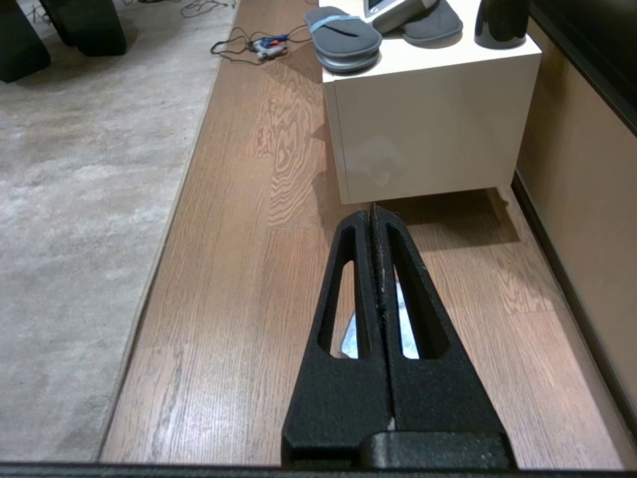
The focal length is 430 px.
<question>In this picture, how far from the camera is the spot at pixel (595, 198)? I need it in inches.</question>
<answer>about 28 in</answer>
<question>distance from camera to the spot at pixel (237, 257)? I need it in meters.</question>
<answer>about 1.04 m</answer>
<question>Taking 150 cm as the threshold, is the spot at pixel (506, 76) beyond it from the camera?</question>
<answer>nope</answer>
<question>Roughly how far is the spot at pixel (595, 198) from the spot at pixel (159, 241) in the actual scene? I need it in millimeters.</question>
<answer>about 976 mm</answer>
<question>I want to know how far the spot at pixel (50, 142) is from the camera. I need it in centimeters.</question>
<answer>about 152 cm</answer>
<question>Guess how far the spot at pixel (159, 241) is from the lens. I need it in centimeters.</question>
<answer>about 111 cm</answer>
